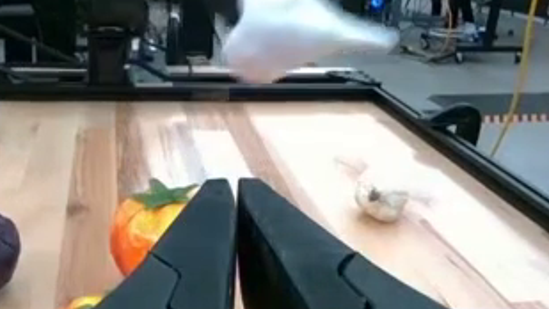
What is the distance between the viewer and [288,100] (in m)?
0.835

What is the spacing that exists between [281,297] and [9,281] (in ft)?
1.219

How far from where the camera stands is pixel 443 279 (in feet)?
1.438

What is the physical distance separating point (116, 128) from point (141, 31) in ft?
0.466

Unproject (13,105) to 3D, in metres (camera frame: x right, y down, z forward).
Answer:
(-0.345, -0.063, 0.720)

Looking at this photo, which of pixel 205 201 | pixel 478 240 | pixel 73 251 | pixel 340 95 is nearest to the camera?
pixel 205 201

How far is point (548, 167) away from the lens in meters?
3.200

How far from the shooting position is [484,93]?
14.014 feet

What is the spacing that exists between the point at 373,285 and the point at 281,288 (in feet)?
0.039

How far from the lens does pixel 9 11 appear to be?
991mm

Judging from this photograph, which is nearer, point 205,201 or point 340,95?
point 205,201

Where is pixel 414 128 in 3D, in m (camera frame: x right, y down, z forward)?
(0.170, -0.034, 0.758)

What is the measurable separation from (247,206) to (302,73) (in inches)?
32.56

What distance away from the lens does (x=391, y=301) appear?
0.067 meters

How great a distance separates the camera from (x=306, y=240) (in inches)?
3.19

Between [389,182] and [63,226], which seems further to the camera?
[389,182]

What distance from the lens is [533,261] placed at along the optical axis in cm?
47.6

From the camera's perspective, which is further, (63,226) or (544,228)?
(544,228)

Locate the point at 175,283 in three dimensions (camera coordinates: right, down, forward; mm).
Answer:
(-12, 15, 67)

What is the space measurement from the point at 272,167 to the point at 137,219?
0.859 ft

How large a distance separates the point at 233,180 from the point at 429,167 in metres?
0.214

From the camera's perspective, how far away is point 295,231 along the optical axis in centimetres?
8.4

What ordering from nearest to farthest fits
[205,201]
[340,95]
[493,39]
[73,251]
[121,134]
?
[205,201], [73,251], [121,134], [340,95], [493,39]
